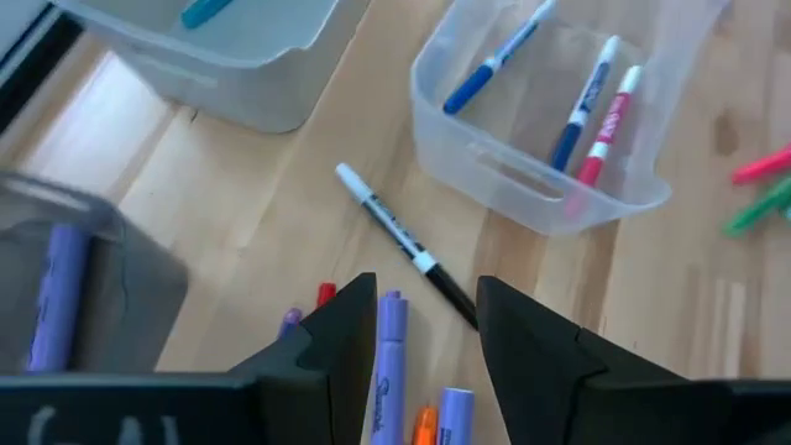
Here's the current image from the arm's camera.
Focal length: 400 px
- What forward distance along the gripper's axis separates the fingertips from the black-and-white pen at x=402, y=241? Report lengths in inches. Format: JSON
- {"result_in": 5.2}
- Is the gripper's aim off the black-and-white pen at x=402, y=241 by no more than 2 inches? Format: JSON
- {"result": true}
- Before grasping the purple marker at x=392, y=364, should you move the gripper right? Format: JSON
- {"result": false}
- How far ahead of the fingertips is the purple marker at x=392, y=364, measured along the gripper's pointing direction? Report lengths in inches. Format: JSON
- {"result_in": 3.4}
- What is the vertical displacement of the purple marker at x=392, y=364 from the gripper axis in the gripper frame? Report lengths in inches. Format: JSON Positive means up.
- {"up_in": -3.6}
